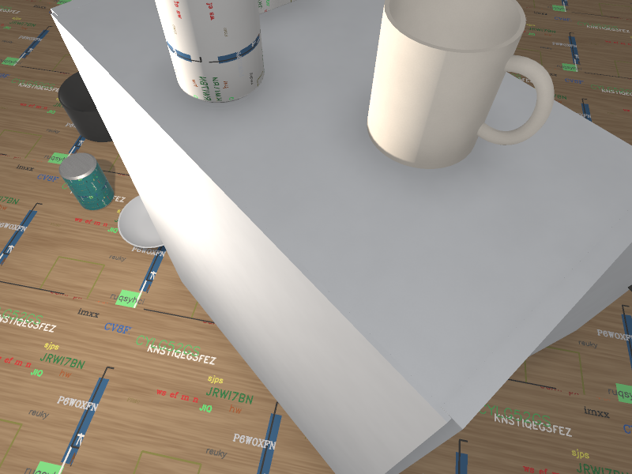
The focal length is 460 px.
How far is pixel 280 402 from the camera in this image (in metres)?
0.758

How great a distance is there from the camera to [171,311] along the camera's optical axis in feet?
2.870

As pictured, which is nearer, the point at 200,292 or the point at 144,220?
the point at 200,292

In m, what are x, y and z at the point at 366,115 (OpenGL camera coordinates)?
(0.042, 0.099, -0.372)

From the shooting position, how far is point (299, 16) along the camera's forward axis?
448 millimetres

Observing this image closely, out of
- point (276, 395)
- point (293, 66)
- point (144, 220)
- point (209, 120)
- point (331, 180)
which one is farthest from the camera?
point (144, 220)

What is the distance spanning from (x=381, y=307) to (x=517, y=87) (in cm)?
24.8

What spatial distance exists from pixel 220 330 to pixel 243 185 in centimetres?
58.1

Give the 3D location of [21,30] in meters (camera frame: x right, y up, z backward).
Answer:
(-0.880, 0.618, -1.364)

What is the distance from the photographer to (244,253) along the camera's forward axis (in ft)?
1.249

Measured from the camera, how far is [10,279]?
0.907 meters

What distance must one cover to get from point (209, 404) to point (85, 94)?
85.3 centimetres

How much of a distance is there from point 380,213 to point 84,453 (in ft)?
2.284

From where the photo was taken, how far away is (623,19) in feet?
4.760

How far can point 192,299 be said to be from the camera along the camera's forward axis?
889 millimetres

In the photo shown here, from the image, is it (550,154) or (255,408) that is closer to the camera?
(550,154)

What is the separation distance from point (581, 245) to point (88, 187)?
91.3 cm

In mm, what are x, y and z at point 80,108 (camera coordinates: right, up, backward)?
(-600, 328, -1165)

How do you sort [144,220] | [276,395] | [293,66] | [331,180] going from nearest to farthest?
[331,180] → [293,66] → [276,395] → [144,220]

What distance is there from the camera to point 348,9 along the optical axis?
45.7 centimetres

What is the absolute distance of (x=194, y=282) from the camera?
0.752m

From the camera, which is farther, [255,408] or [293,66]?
[255,408]

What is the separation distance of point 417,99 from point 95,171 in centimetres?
82.7
